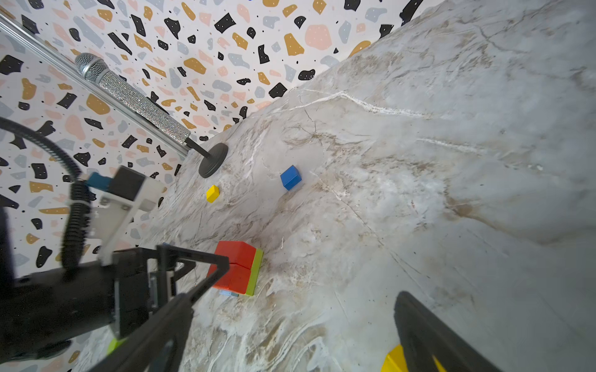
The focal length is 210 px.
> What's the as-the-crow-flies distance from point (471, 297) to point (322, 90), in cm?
roughly 41.2 centimeters
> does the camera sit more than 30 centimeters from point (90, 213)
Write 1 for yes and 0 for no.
0
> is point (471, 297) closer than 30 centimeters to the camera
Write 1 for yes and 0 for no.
1
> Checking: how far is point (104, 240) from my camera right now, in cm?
roughly 20.0 centimeters
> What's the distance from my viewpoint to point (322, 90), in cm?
roughly 46.0 centimeters
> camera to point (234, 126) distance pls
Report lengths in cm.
roughly 68.9 centimeters
